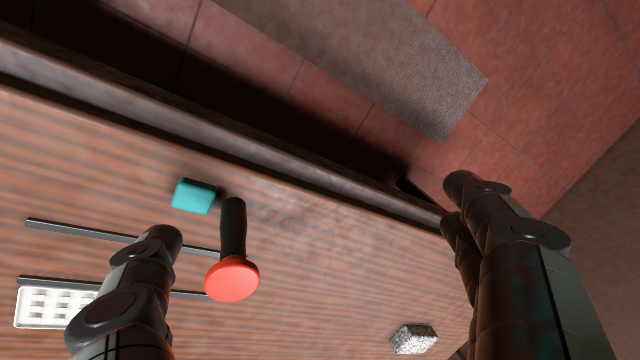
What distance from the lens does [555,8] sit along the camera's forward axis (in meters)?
1.40

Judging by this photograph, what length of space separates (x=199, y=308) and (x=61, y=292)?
9.52 inches

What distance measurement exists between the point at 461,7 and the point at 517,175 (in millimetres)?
1469

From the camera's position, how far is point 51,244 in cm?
40.1

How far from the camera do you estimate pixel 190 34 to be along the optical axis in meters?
0.99

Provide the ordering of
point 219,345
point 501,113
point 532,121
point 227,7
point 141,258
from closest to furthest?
point 141,258, point 219,345, point 227,7, point 501,113, point 532,121

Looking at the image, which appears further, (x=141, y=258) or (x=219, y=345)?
(x=219, y=345)

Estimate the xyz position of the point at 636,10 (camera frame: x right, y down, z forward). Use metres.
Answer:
(2.005, -1.074, 1.567)

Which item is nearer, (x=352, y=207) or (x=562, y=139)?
(x=352, y=207)

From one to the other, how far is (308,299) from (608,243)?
9.179ft

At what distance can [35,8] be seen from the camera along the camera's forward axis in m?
0.84

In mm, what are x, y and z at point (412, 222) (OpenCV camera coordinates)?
(249, 114, 666)

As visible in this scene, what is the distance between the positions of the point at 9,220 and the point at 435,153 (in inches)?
71.47

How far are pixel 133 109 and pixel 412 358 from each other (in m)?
1.31

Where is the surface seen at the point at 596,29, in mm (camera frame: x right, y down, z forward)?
(1733, -943, 1550)

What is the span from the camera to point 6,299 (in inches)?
16.69

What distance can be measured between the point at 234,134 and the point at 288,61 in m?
0.84

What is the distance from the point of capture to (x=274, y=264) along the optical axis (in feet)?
1.85

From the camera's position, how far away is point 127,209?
40.8cm

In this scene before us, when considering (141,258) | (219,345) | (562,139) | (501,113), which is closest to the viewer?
(141,258)

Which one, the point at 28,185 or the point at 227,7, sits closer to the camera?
the point at 28,185

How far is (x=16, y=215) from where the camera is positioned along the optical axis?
0.37 metres

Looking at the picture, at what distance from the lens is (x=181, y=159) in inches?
15.50
